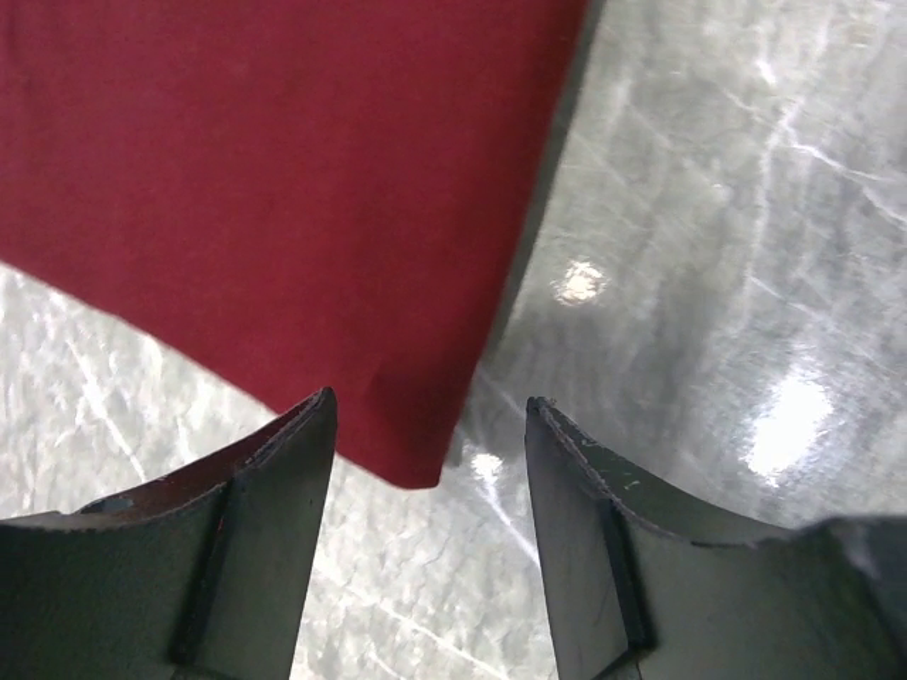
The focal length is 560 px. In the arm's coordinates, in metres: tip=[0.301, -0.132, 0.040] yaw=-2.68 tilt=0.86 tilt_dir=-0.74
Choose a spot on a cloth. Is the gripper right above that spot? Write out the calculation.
Cloth: pixel (281, 183)
Where the gripper would land: (467, 392)
Gap right in the image ~ -0.067 m
Gap up in the image ~ 0.068 m
Image right, in the arm's axes = (cos(yaw), sin(yaw)) = (cos(-2.68), sin(-2.68)) = (-0.895, -0.445)
Image up, in the arm's axes = (-sin(yaw), cos(yaw)) = (0.445, -0.895)
Move = gap right * image right + gap up * image up = -0.067 * (-0.895, -0.445) + 0.068 * (0.445, -0.895) = (0.090, -0.031) m
Goal = tip + move = (0.301, -0.132) + (0.090, -0.031) = (0.391, -0.163) m
Distance to move = sqrt(0.090**2 + (-0.031)**2) = 0.095 m
Lined up (within 0.02 m)? 0.095 >= 0.02, so no
